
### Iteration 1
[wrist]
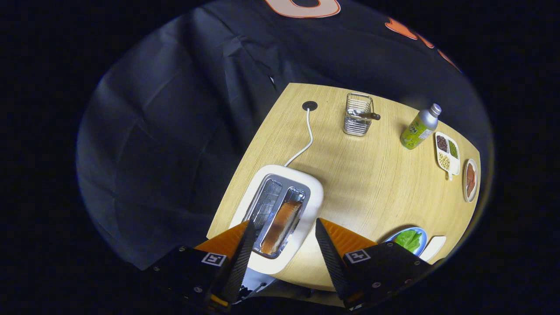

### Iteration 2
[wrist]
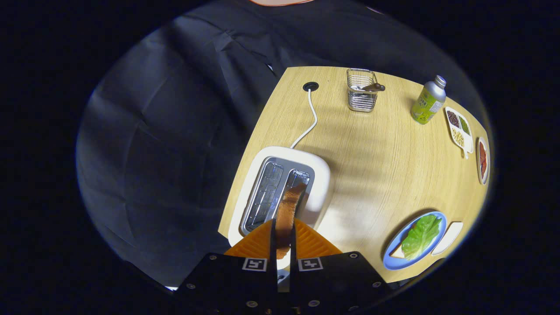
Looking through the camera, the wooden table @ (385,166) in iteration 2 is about 28 cm away.
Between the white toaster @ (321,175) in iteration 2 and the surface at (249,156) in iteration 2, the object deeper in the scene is the surface at (249,156) in iteration 2.
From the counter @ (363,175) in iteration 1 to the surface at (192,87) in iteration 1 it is 74 cm.
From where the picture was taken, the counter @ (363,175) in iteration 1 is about 34 cm away.
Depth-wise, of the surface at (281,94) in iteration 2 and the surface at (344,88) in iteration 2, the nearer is the surface at (344,88) in iteration 2.
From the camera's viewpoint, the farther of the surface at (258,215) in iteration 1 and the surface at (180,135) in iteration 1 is the surface at (180,135) in iteration 1.
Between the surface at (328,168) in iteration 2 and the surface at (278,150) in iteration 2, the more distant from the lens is the surface at (278,150) in iteration 2.
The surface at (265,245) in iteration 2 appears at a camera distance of 9 cm.
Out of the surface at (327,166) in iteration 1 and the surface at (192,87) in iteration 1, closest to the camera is the surface at (327,166) in iteration 1.
